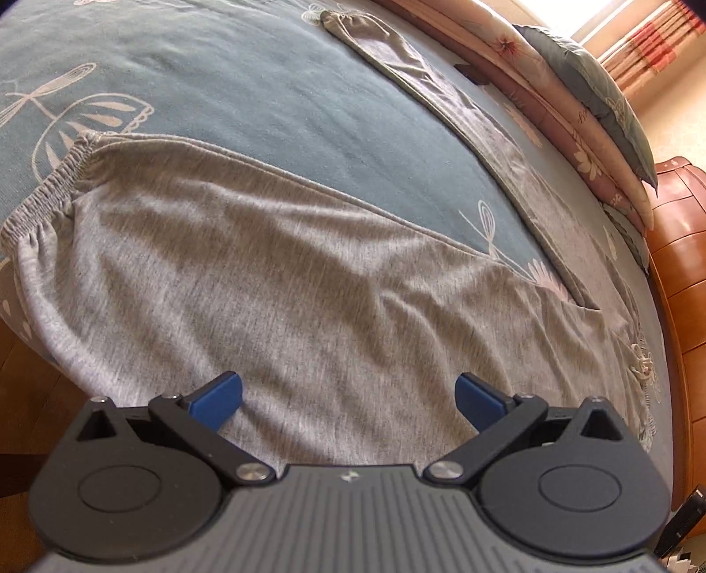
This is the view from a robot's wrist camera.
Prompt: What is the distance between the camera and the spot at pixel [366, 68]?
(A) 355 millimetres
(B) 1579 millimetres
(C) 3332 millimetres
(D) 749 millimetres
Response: A

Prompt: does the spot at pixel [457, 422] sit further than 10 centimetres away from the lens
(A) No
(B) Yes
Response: B

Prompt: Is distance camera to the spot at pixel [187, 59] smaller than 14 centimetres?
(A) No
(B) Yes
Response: A

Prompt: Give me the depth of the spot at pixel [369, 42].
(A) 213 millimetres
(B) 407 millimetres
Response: B

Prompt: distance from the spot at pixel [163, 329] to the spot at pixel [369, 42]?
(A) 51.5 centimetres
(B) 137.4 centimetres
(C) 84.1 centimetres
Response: A

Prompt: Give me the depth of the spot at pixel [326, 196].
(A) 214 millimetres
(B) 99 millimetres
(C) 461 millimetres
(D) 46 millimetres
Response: A

